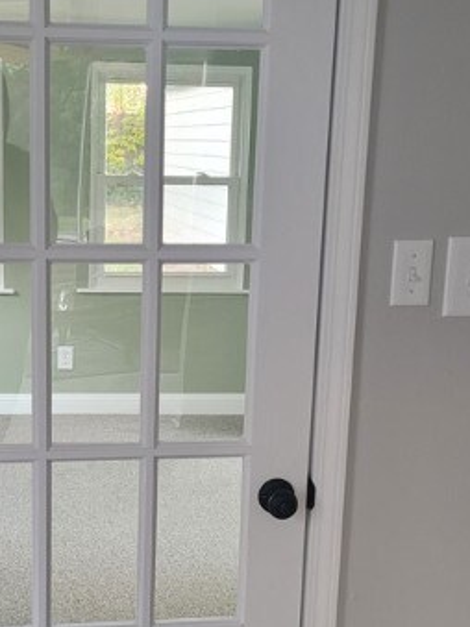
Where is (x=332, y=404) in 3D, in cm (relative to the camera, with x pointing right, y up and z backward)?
(17, -17, -176)

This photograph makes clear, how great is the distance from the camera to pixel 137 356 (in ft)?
5.59

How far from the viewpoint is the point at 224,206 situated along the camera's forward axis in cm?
170

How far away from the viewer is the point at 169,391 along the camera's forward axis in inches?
68.1

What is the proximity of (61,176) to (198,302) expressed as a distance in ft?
1.05

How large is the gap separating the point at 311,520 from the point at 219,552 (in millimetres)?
183

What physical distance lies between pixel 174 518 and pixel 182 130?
2.28 feet

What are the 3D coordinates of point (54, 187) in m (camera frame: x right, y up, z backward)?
(-0.30, 0.21, -1.63)

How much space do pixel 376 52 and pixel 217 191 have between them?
34 cm

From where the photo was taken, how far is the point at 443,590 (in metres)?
1.87

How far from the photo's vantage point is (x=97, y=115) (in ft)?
5.37

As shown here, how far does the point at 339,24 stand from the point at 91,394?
0.75m

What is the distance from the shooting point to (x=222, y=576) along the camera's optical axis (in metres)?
1.81

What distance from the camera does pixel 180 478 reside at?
1751 mm

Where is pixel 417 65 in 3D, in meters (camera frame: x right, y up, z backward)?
(0.30, 0.41, -1.72)

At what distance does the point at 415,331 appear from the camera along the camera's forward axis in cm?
179

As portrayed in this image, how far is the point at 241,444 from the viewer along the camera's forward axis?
5.77 feet

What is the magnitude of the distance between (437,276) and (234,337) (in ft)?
1.23
